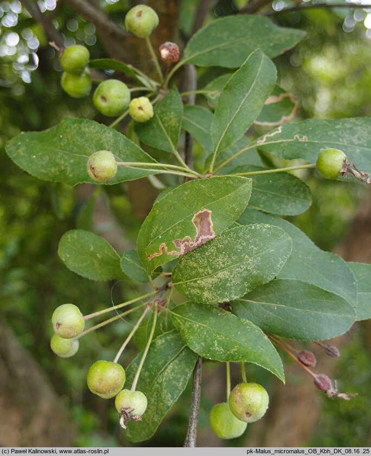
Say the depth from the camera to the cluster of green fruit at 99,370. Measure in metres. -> 0.226 metres
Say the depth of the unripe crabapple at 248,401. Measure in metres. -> 0.226 metres
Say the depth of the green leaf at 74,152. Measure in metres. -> 0.259 metres
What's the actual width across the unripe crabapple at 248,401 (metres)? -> 0.014 metres
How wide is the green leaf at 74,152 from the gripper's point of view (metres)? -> 0.026 metres
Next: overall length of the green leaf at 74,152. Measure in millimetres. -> 59 millimetres
